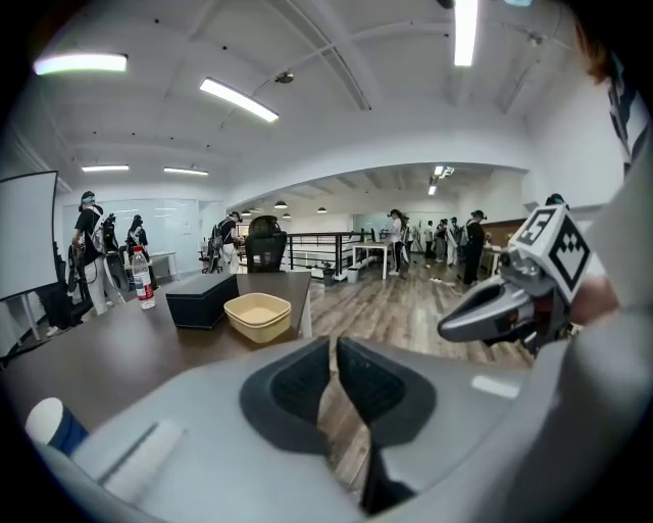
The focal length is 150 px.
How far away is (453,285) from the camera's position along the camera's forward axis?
2.652 m

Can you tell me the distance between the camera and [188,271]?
373.9cm

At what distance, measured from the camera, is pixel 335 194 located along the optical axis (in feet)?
15.465

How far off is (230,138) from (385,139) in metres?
3.691

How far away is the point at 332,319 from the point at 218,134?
4.719 m

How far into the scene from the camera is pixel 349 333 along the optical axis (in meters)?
1.529

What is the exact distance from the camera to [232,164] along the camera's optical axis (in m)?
4.174

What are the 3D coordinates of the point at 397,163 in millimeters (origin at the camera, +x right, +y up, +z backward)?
(1142, 1642, -2245)

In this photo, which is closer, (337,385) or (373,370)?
(373,370)

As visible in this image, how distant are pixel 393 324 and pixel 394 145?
9.210 ft

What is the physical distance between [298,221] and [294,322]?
17.322 feet

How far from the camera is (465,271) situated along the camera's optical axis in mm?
2579

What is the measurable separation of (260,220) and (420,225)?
5.071 meters

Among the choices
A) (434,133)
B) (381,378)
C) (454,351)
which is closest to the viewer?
(381,378)

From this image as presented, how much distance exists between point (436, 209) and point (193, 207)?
25.477 feet

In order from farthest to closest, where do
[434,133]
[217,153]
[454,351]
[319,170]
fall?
1. [217,153]
2. [319,170]
3. [434,133]
4. [454,351]

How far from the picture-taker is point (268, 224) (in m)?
1.188

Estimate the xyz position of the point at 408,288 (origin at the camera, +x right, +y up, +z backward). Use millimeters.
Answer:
(1486, -530, -2710)

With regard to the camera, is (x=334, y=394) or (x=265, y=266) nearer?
(x=334, y=394)

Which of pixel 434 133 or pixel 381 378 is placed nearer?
pixel 381 378

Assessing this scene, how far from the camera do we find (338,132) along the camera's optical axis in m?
2.563

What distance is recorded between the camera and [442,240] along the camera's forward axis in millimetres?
4377

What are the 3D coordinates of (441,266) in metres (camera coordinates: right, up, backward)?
(3.560, -0.177, -4.316)
